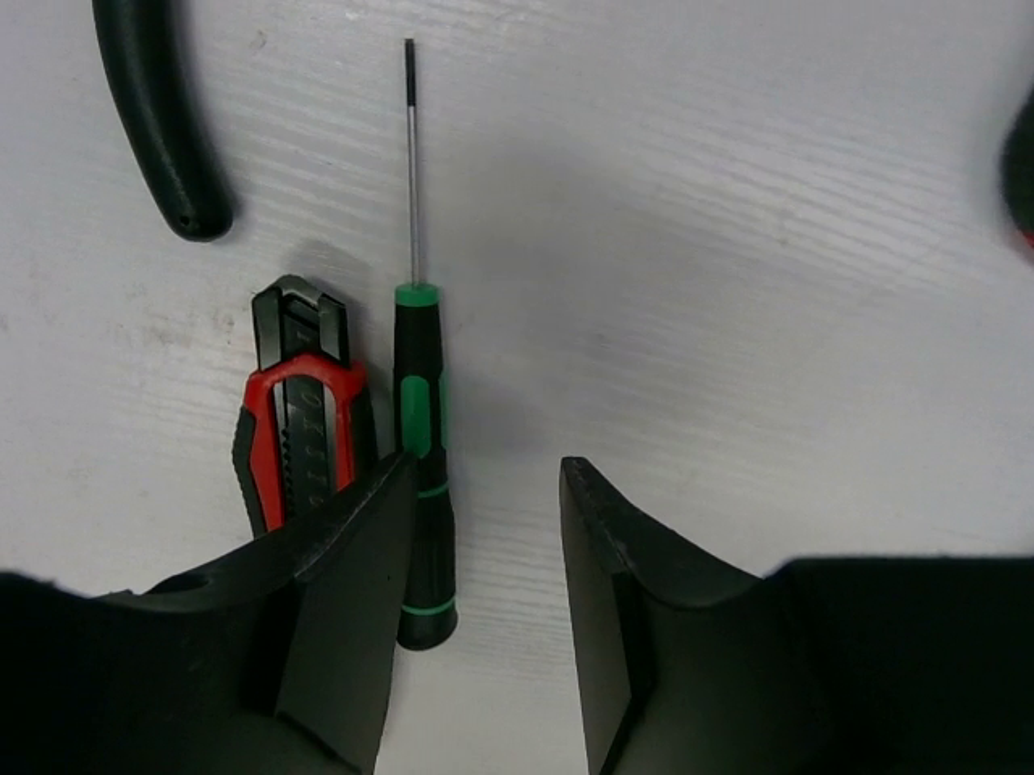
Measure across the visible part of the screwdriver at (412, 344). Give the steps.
Physical size ≈ 1.1 cm
Endpoints: (395, 345), (442, 344)
Size in the image = √((442 − 395)² + (345 − 344)²) = 47 px
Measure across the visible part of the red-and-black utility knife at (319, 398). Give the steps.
Physical size ≈ 2.8 cm
Endpoints: (242, 410), (368, 392)
Size in the image = √((368 − 242)² + (410 − 392)²) = 127 px
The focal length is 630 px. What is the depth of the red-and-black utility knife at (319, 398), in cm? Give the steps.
Depth = focal length × physical size / size in the image = 630 × 2.8 / 127 = 13.9 cm
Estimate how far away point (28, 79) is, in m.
0.123
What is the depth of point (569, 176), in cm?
13.7
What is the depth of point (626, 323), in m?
0.152
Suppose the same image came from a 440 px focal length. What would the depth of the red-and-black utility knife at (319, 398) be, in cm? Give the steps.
Depth = focal length × physical size / size in the image = 440 × 2.8 / 127 = 9.7 cm
